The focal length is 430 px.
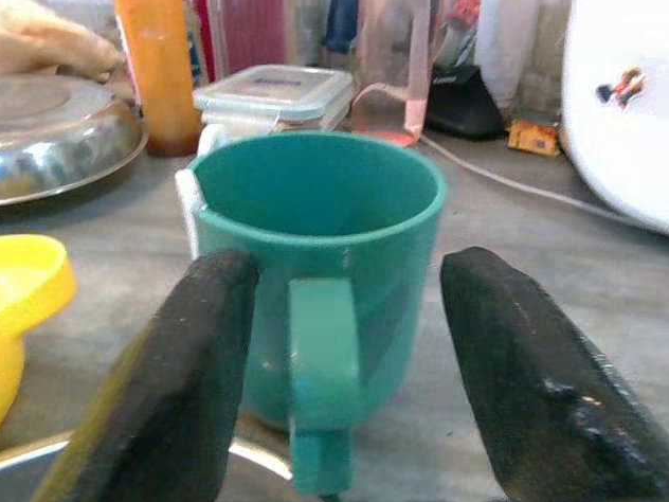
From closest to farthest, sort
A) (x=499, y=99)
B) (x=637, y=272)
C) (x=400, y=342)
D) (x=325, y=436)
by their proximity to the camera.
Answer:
(x=325, y=436) → (x=400, y=342) → (x=637, y=272) → (x=499, y=99)

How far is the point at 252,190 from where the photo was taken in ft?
0.537

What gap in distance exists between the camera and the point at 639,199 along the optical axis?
26.5 cm

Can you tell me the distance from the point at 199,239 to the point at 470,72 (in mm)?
402

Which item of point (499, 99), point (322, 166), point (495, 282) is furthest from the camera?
point (499, 99)

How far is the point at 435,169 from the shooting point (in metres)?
0.141

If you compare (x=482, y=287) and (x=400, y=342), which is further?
(x=400, y=342)

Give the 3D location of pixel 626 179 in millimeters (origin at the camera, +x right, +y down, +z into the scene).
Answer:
(184, -45, 269)

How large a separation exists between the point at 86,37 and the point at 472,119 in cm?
38.4

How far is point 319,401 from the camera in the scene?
0.291ft

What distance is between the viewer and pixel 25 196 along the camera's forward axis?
10.56 inches

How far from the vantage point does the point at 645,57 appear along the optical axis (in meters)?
0.274

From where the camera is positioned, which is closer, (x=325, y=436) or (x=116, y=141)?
(x=325, y=436)

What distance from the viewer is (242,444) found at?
0.411 ft

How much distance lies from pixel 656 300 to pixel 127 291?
286 millimetres

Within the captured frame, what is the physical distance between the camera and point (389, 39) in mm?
391

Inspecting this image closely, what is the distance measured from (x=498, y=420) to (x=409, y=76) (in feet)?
1.274

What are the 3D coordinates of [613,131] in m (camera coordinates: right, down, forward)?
(0.180, -0.077, 0.275)

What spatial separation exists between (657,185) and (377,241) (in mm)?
250

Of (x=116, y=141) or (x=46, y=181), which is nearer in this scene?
(x=46, y=181)

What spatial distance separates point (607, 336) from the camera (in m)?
0.210

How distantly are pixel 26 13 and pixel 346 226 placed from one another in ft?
1.267

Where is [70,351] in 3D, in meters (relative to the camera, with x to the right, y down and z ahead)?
(-0.117, 0.044, 0.189)
